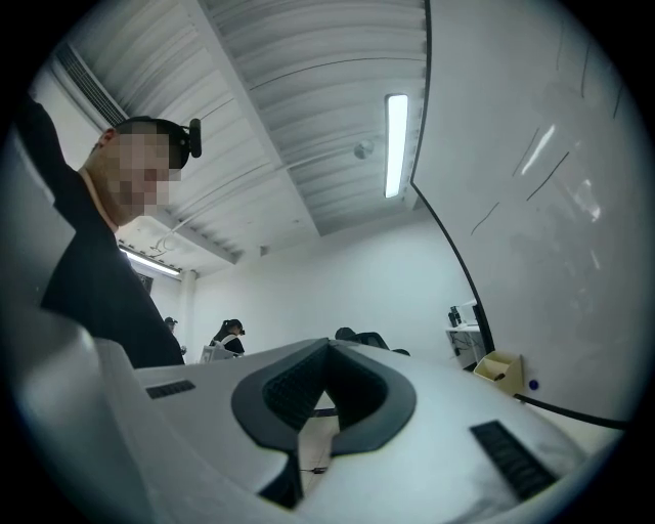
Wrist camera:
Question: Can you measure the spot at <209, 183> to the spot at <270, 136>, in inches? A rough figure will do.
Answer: I get 42 in.

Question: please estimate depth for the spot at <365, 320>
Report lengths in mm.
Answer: Depth: 1960 mm.

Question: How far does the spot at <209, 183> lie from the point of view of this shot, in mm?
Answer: Somewhere near 1611 mm.

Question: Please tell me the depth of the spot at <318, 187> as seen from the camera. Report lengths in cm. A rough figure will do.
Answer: Maybe 209 cm.

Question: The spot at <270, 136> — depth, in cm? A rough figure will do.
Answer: 130 cm from the camera.

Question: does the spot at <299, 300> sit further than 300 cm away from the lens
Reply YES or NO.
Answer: NO.

